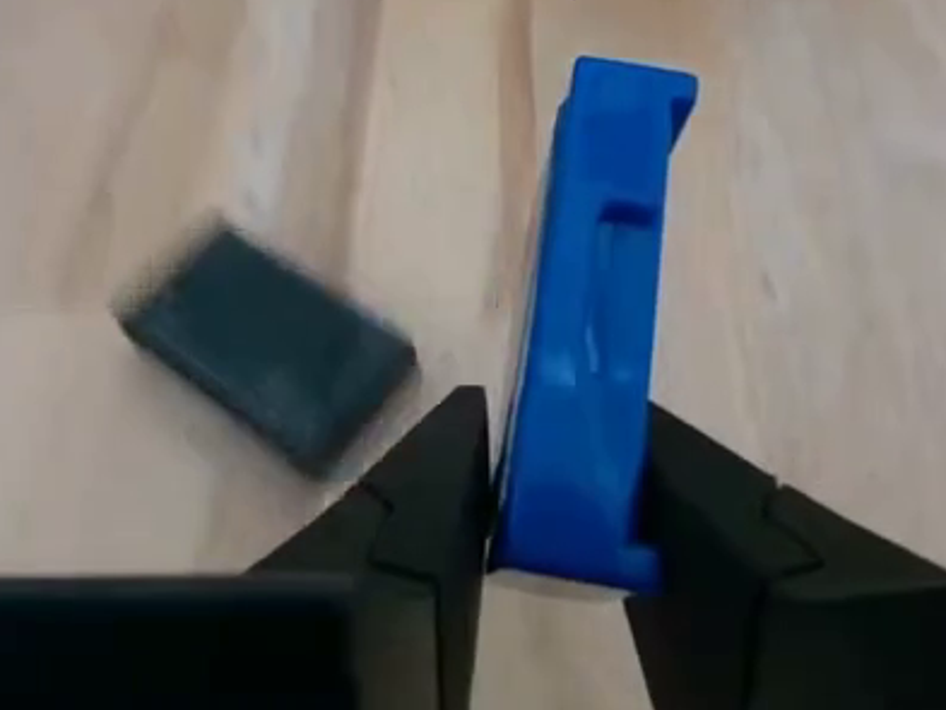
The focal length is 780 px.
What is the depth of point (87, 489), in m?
0.17
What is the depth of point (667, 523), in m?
0.07
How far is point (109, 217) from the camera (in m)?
0.21
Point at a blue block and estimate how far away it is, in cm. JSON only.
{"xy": [574, 456], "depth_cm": 7.7}
